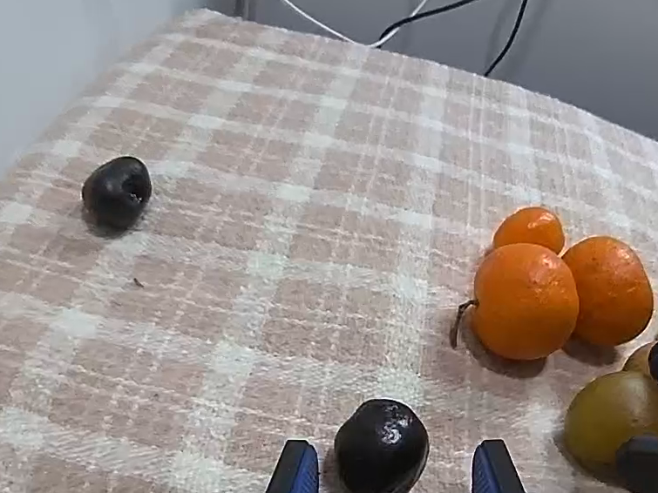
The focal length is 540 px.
- How wide is the dark round fruit at pixel 384,444, so I know how far to open the claw? Answer in inches. Return JSON.
- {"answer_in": 0.9}
- Depth to the dark round fruit at pixel 384,444, please. Answer in inches. Return JSON.
- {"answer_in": 4.6}
